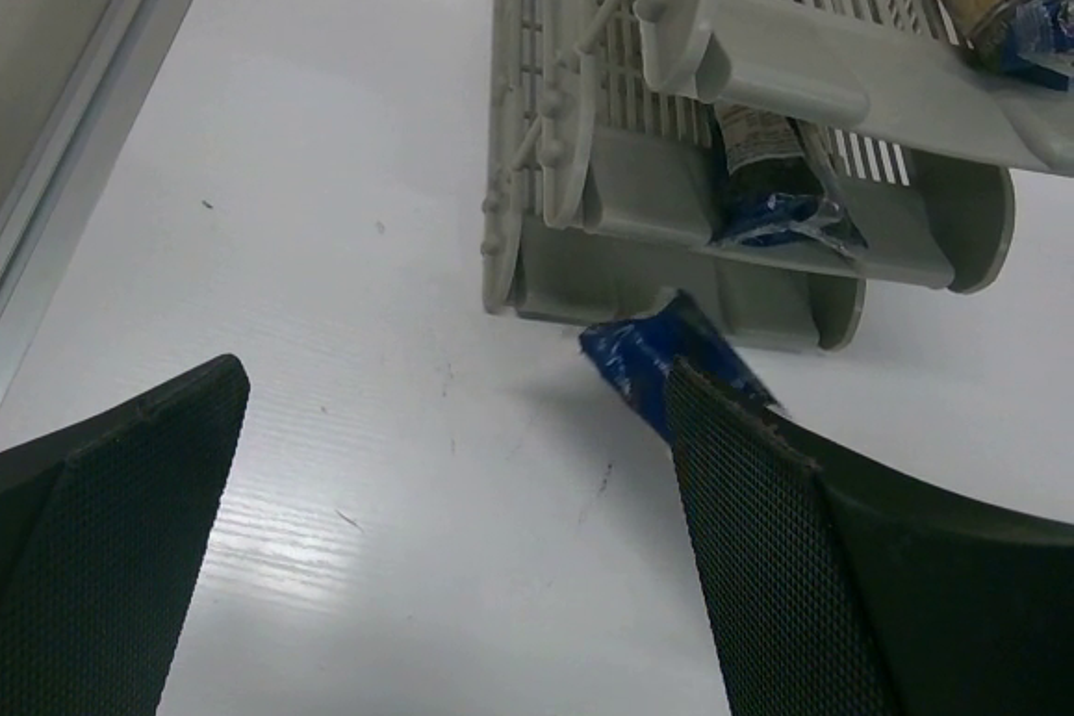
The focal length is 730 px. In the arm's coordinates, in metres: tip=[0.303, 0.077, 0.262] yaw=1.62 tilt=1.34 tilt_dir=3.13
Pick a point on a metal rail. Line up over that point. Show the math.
Metal rail: pixel (91, 153)
Spot straight below the gripper: (336, 531)
Gap right in the picture ≈ -0.165 m
Gap up in the picture ≈ 0.207 m
Picture right, in the arm's axes = (cos(yaw), sin(yaw)) = (cos(1.62), sin(1.62)) = (-0.049, 0.999)
Picture up, in the arm's axes = (-sin(yaw), cos(yaw)) = (-0.999, -0.049)
Move = gap right × picture right + gap up × picture up = -0.165 × (-0.049, 0.999) + 0.207 × (-0.999, -0.049) = (-0.199, -0.175) m
Target = tip + move = (0.303, 0.077) + (-0.199, -0.175) = (0.104, -0.098) m
Length of the move = √((-0.199)² + (-0.175)²) = 0.265 m
Lined up to begin with (within 0.02 m)? 0.265 ≥ 0.02, so no
